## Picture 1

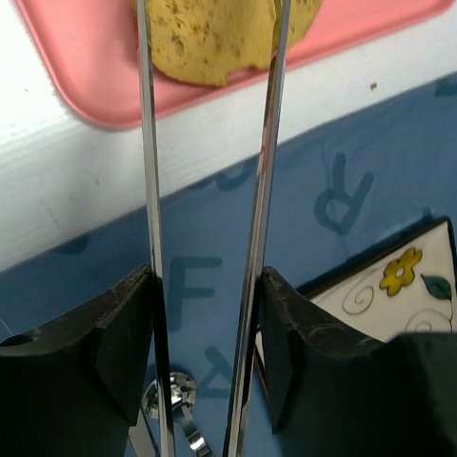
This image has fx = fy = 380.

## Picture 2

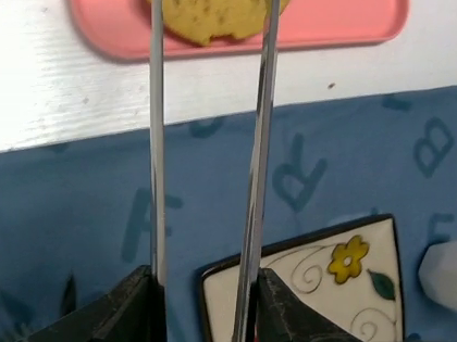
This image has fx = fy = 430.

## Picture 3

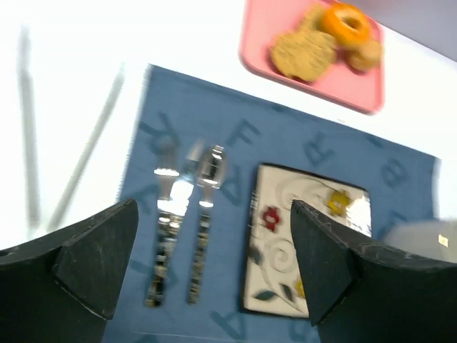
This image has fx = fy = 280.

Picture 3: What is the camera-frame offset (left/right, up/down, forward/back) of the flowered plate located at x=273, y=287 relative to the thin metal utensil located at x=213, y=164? Right 85 mm; down 173 mm; forward 1 mm
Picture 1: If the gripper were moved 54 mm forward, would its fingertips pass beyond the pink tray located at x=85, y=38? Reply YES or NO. NO
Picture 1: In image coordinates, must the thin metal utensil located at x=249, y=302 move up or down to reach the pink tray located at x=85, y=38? Up
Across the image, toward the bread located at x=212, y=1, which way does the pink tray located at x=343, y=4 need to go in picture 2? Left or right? Left
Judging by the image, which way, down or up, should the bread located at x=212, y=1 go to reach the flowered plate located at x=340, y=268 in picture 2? Down
